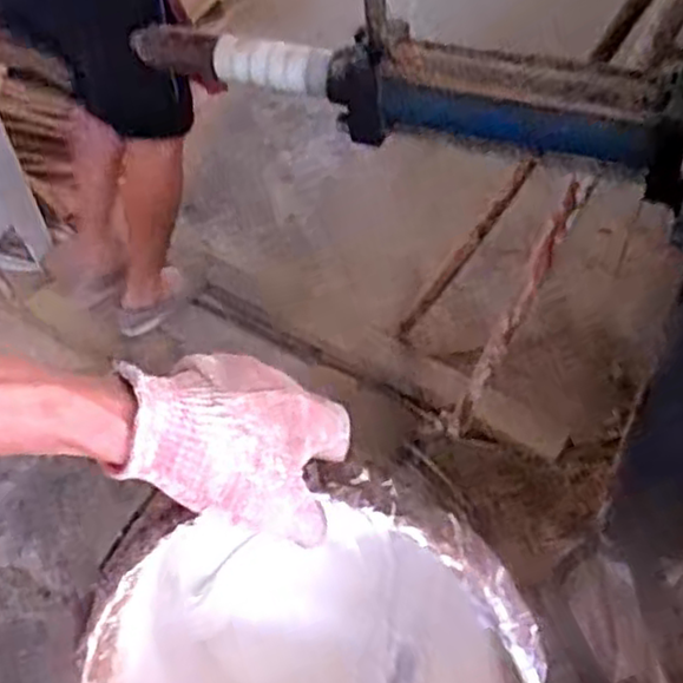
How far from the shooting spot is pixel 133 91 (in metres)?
1.401

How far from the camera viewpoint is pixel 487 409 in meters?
1.833

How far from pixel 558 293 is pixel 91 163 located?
123.8 centimetres

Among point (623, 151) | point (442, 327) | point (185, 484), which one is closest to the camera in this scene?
point (185, 484)

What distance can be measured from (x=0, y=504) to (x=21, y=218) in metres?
0.728

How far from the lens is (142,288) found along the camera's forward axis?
1835mm

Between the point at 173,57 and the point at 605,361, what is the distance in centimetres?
116.3

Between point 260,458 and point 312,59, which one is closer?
point 260,458

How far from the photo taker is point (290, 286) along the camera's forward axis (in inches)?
87.47

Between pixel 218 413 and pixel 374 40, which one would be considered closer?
pixel 218 413

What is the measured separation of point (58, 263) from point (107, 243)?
146 mm

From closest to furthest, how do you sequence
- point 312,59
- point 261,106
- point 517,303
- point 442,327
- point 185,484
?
point 185,484 < point 312,59 < point 517,303 < point 442,327 < point 261,106

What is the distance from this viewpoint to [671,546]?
100.6cm

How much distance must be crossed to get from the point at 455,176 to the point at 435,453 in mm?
822

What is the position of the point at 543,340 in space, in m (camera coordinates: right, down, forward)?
(0.451, -0.001, 1.881)

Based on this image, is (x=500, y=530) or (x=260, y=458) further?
(x=500, y=530)

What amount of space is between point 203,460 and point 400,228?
1.807m

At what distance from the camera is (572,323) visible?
1.875m

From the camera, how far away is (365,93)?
0.830 metres

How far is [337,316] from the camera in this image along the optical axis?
7.173 feet

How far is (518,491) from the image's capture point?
159.0 cm

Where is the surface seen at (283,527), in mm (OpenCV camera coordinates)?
(-33, 105, 461)

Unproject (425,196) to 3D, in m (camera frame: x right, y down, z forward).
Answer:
(0.215, -0.374, 2.179)
